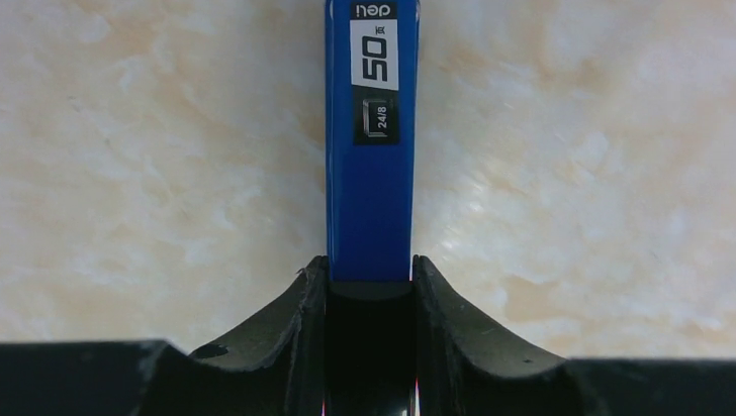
Is the surface at (545, 34) set back farther from the camera than the surface at (102, 395)? Yes or no? yes
Estimate how far from the lens the surface at (243, 175) is. I need it in inches. Leave out the unit. 7.2
Looking at this photo, what's the depth of the surface at (66, 249)? I need it in inches. Leave out the unit. 7.5
Are the camera and the surface at (176, 193) separated by more than 5 in? Yes or no? yes
Guess how far the surface at (303, 168) is from the lens. I need it in inches. Leave out the unit. 7.3
Find the depth of the surface at (299, 87). I need it in inches. Leave out the unit. 6.8
